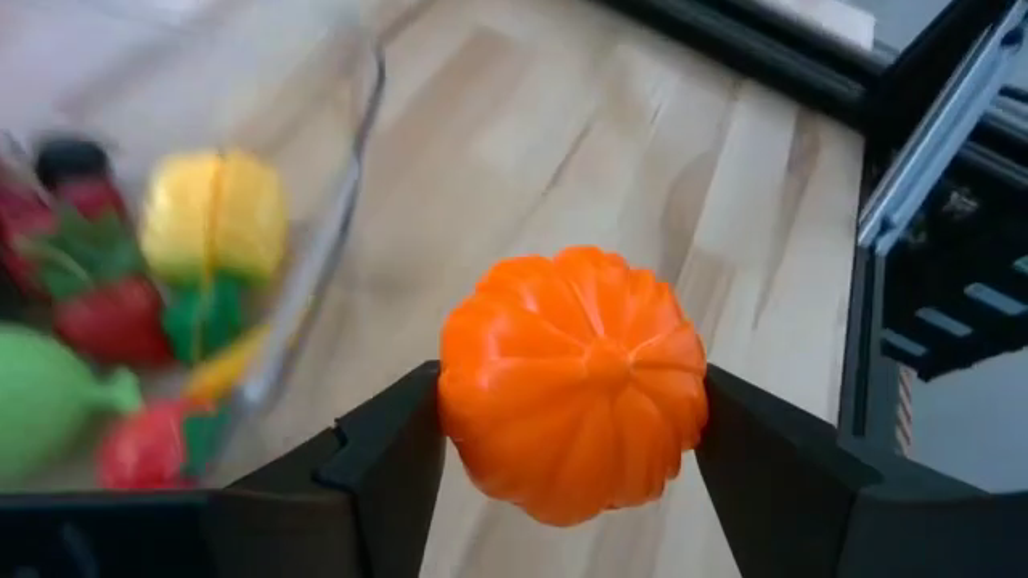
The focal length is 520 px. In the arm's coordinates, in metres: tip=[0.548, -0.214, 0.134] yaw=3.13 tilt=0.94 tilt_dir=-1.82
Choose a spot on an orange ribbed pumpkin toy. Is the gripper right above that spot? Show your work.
Orange ribbed pumpkin toy: pixel (572, 382)
Going straight down, the gripper lands at: (566, 384)
Error right in the image: about -0.010 m
Error up in the image: about -0.011 m
Image right, in the arm's axes = (cos(yaw), sin(yaw)) = (cos(3.13), sin(3.13)) = (-1.000, 0.012)
Image up, in the arm's axes = (-sin(yaw), cos(yaw)) = (-0.012, -1.000)
Move = error right * image right + error up * image up = -0.010 * (-1.000, 0.012) + (-0.011) * (-0.012, -1.000) = (0.010, 0.011) m
Goal = tip + move = (0.548, -0.214) + (0.010, 0.011) = (0.558, -0.203) m
Distance to move = sqrt(0.010^2 + 0.011^2) = 0.015 m
Lined up (within 0.02 m)? 0.015 < 0.02, so yes
